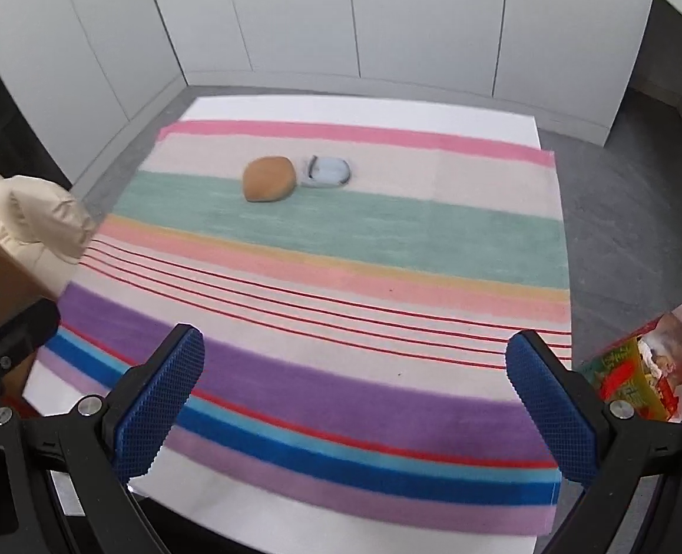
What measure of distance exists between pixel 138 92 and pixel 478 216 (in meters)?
1.488

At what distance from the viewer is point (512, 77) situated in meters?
0.924

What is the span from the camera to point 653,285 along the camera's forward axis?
71.5cm

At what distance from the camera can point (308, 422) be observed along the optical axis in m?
0.275

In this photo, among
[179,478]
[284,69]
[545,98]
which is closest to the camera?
[179,478]

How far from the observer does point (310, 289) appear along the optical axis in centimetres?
33.3

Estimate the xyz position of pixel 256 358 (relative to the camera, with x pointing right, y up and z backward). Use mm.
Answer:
(-74, -73, -309)

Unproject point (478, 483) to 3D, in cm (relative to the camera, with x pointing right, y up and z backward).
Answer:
(10.1, -16.1, -23.0)

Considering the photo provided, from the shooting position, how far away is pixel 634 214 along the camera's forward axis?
828 millimetres

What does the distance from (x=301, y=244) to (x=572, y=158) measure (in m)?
1.060

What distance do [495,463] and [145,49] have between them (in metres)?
1.685

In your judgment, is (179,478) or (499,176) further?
(499,176)

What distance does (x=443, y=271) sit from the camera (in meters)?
0.324

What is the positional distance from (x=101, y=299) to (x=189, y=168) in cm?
20.6

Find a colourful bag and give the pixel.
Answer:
(658,367)

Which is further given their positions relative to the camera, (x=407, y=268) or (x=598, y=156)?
(x=598, y=156)

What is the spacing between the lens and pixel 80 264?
0.377 m

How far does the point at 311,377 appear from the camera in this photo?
29.4 cm
